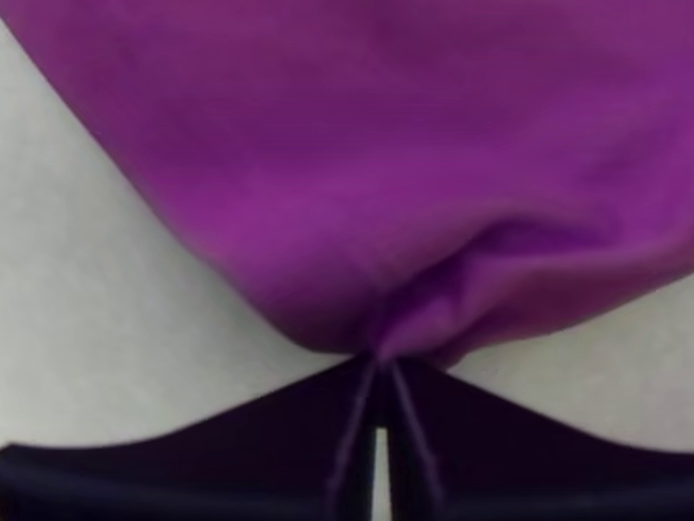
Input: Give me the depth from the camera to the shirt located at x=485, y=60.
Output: 10.8 cm
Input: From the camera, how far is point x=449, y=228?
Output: 11.0 cm
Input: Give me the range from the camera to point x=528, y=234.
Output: 11.3 cm
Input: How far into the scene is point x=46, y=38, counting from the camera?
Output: 10.0 cm
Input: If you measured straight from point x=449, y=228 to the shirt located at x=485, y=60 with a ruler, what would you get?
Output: 3.5 cm
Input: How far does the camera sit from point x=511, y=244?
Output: 11.3 cm
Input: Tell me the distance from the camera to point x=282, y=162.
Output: 11.2 cm
